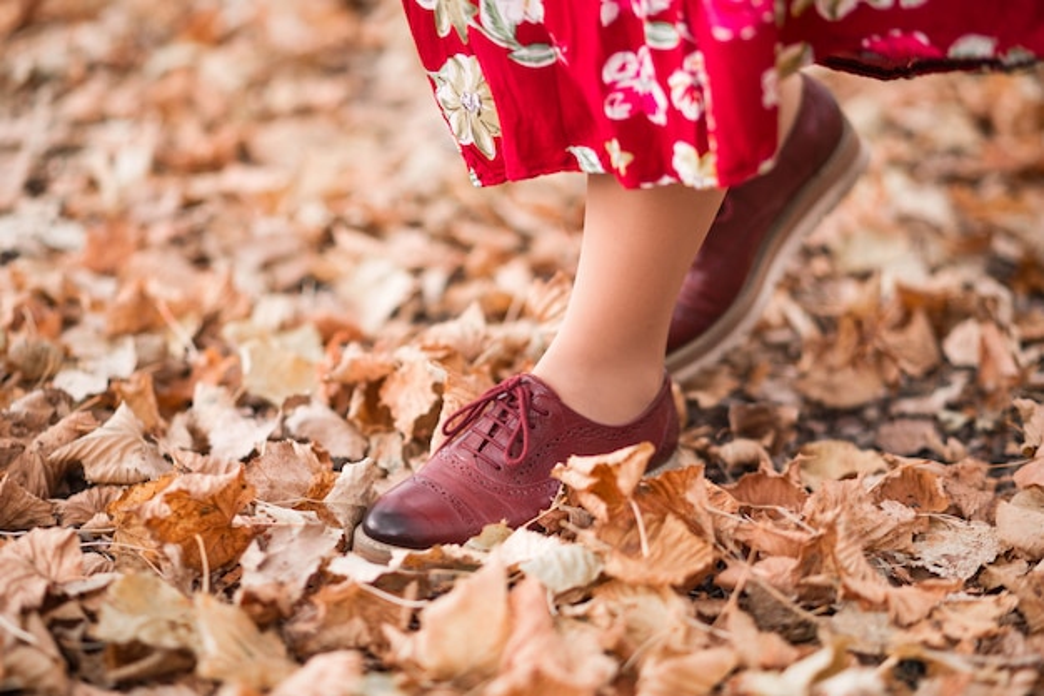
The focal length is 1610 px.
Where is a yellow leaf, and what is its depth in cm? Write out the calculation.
Position in the image: (115, 453)
Edge pixels: (55, 449), (160, 454)
Size in the image = sqrt((160 - 55)^2 + (454 - 449)^2) = 105 px
Physical size: about 7.7 cm
Depth = focal length * physical size / size in the image = 1610 * 7.7 / 105 = 118.1 cm
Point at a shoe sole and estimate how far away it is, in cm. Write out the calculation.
Position in the image: (389, 551)
Edge pixels: (352, 551), (679, 461)
Size in the image = sqrt((679 - 352)^2 + (551 - 461)^2) = 339 px
Physical size: about 22.6 cm
Depth = focal length * physical size / size in the image = 1610 * 22.6 / 339 = 107.3 cm
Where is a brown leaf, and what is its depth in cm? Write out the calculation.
Position in the image: (184, 519)
Edge pixels: (115, 524), (252, 496)
Size in the image = sqrt((252 - 115)^2 + (524 - 496)^2) = 140 px
Physical size: about 9.2 cm
Depth = focal length * physical size / size in the image = 1610 * 9.2 / 140 = 105.8 cm
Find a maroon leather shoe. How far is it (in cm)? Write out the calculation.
Position in the image: (501, 464)
Edge pixels: (354, 538), (667, 391)
Size in the image = sqrt((667 - 354)^2 + (538 - 391)^2) = 346 px
Physical size: about 24.0 cm
Depth = focal length * physical size / size in the image = 1610 * 24.0 / 346 = 111.7 cm
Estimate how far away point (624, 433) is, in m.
1.16
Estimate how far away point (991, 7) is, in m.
0.96
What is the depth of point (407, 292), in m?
1.53
